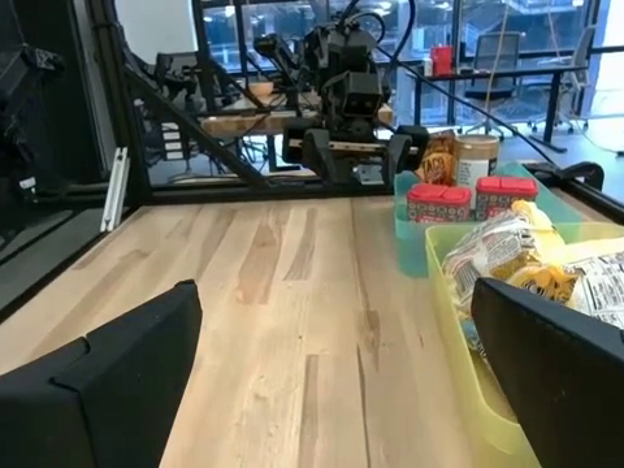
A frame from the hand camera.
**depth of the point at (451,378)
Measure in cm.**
32.4

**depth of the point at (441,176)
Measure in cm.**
61.4

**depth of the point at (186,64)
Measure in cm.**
218.8

